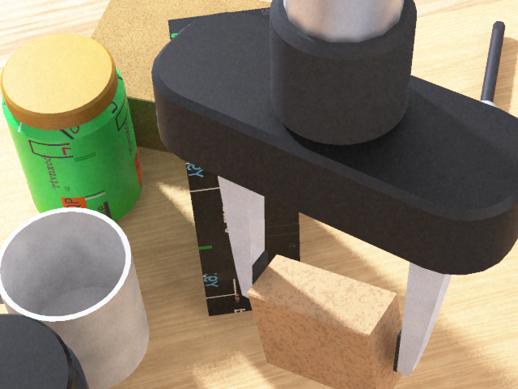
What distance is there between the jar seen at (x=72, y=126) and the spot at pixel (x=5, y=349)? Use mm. 172
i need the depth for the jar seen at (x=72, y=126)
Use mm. 677
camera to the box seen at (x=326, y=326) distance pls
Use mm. 494
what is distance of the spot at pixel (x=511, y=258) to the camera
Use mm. 734
